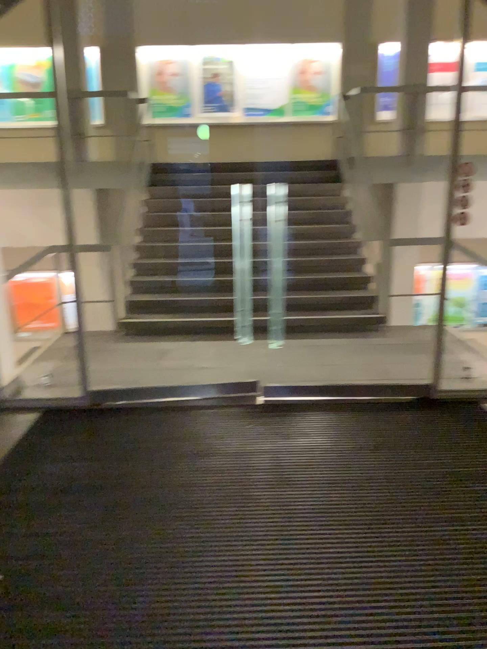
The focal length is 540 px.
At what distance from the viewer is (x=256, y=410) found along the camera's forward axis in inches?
151

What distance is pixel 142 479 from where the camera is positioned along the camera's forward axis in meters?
2.93

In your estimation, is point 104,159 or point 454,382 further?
point 454,382

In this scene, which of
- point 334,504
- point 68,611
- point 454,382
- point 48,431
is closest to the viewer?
point 68,611

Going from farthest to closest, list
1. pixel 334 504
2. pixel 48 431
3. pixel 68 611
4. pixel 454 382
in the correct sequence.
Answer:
pixel 454 382, pixel 48 431, pixel 334 504, pixel 68 611

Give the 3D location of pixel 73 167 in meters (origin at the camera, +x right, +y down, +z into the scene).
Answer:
(-1.11, -0.98, 3.53)

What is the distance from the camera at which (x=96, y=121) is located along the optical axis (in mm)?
3520

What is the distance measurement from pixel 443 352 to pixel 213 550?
306 centimetres

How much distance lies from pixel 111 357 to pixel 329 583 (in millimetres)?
3183

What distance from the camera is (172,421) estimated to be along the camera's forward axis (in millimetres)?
3680

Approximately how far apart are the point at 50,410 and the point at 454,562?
2.76 meters

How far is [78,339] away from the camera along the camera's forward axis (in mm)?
4047

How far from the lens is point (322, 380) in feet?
13.9

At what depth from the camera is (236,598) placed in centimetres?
209

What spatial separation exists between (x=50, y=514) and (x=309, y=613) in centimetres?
134

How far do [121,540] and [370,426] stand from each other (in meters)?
1.80

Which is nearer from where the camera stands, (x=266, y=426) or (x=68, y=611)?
(x=68, y=611)

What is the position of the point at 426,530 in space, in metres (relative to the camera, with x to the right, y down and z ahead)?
(0.84, 0.97, 2.47)

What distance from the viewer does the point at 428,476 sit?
290 cm

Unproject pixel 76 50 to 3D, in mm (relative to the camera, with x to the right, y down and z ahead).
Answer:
(-1035, -1659, 3352)

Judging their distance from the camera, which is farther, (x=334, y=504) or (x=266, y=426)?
(x=266, y=426)

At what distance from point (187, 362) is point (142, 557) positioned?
247 cm

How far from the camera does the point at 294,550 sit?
2.35 metres
